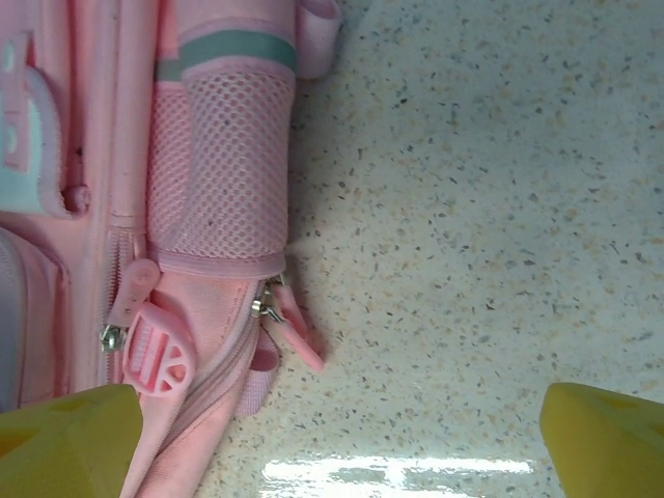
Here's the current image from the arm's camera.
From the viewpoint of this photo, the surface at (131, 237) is 16.6 cm away.
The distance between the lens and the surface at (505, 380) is 15.7 cm.
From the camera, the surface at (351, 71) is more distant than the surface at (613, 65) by 3.6 cm.
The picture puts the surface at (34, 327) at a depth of 17.7 cm.
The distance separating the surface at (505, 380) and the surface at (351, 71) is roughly 14.4 cm.
